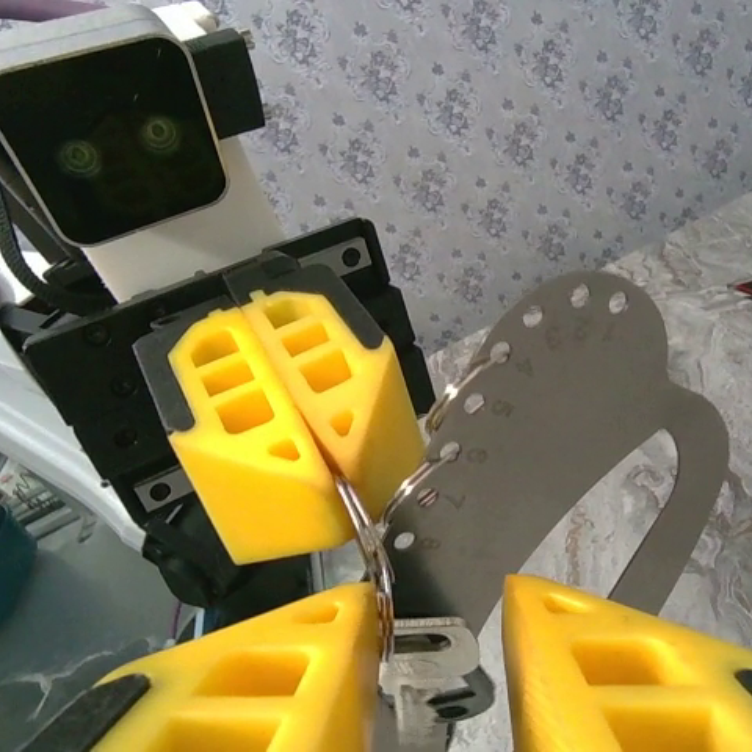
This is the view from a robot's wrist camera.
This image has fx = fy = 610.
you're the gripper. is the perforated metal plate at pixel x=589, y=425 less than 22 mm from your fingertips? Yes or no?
No.
